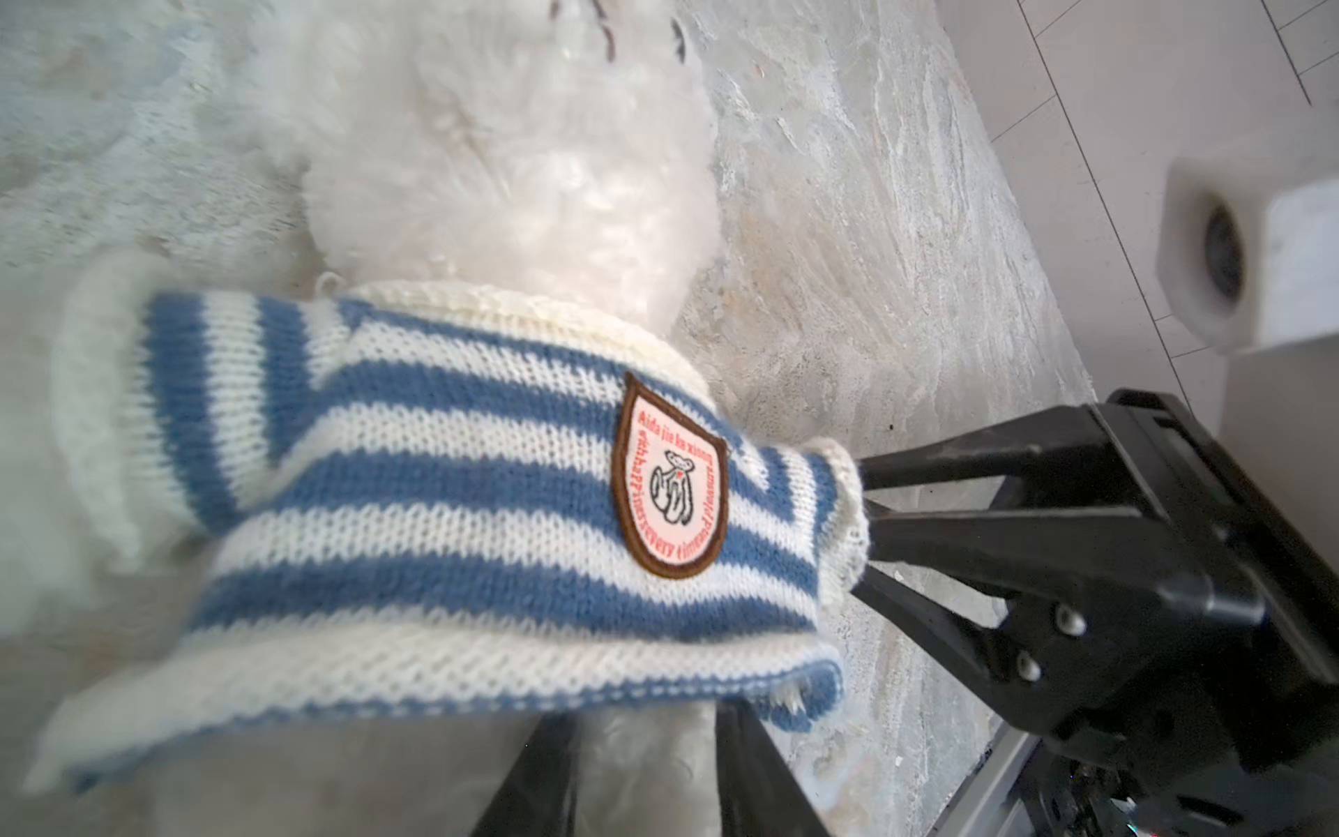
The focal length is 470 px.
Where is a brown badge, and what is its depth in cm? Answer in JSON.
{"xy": [671, 478], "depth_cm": 9.9}
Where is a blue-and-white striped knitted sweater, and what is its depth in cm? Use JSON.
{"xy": [388, 448], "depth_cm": 7.7}
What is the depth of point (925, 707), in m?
0.25
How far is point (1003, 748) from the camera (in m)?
0.27
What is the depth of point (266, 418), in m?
0.08
